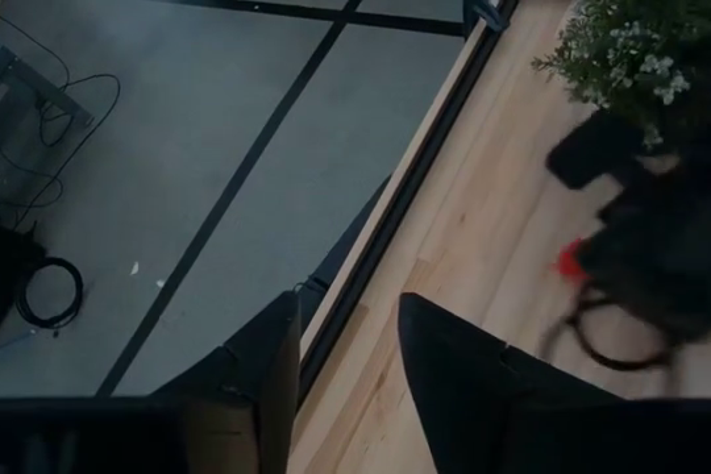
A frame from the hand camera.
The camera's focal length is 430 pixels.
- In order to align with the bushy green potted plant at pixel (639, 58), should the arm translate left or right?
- Right for the bushy green potted plant at pixel (639, 58).
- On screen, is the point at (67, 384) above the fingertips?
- No.
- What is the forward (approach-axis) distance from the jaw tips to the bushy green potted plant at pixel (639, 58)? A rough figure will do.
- 10 in in the pointing direction.
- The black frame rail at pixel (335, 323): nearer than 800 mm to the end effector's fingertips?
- yes
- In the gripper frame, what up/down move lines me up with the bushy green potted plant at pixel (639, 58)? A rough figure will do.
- For the arm to point straight at the bushy green potted plant at pixel (639, 58), its up/down shift in the gripper's frame is 3 in up.
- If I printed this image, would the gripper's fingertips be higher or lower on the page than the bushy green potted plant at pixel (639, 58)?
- The gripper's fingertips are lower in the image.
